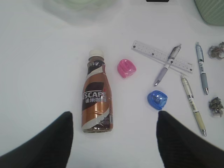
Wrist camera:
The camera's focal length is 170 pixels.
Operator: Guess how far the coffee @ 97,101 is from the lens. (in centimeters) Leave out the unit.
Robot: 30.3
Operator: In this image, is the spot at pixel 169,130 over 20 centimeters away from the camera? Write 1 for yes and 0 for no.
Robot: 0
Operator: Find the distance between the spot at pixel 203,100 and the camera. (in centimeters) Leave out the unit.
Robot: 42.3
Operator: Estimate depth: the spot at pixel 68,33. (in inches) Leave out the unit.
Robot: 15.8
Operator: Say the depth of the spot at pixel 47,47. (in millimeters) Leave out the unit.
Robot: 378
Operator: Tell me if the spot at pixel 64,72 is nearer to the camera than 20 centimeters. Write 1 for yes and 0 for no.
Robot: 0
